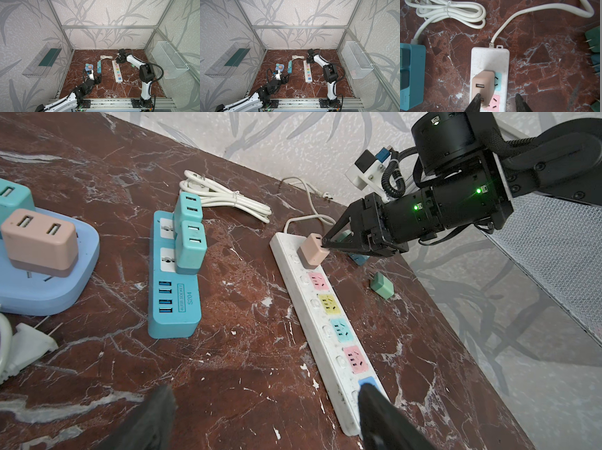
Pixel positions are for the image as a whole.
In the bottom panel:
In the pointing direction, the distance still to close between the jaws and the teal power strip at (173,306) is 14.5 centimetres.
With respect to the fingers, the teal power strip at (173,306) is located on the left.
